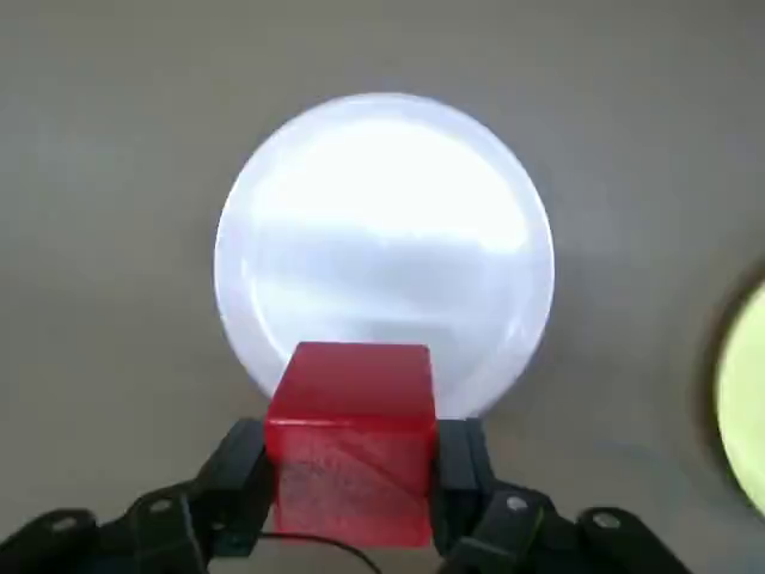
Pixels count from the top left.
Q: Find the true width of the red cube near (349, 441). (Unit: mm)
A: 44 millimetres
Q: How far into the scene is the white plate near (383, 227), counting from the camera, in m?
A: 0.255 metres
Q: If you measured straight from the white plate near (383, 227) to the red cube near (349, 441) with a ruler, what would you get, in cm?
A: 15.5 centimetres
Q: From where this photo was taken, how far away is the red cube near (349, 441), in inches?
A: 4.7 inches
